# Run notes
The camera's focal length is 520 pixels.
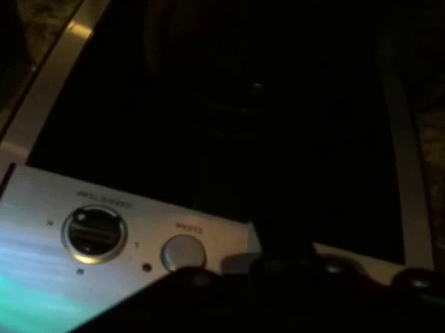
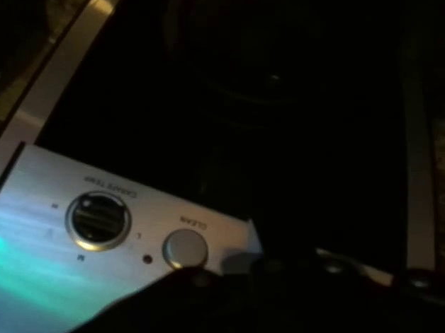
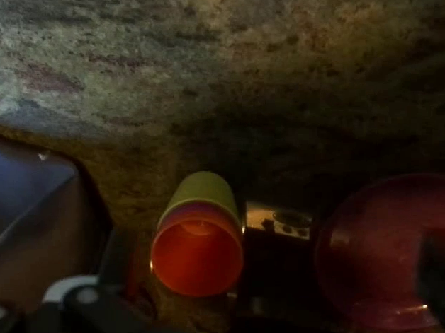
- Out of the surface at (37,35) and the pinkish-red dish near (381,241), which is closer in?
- The surface at (37,35)
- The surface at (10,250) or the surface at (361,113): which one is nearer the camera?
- The surface at (10,250)
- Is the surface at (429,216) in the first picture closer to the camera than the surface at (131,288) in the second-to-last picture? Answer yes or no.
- No
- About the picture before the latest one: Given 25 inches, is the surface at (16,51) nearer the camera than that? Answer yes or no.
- Yes
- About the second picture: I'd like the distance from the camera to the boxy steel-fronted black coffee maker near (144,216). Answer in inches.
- Roughly 6 inches
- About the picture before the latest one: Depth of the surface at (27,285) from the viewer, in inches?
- Roughly 6 inches
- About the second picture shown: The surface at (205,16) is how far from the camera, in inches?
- Roughly 14 inches
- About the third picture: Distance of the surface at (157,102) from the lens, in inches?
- Roughly 20 inches
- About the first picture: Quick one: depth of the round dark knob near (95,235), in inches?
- Roughly 6 inches
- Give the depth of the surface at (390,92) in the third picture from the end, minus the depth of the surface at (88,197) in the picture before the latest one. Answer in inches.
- 6 inches
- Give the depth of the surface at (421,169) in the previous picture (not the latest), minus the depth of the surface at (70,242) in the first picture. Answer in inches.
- 4 inches
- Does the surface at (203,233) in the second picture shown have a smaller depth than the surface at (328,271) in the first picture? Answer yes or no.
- No
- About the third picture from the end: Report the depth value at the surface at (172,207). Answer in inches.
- Roughly 7 inches
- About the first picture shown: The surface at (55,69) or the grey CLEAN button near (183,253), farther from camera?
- The surface at (55,69)
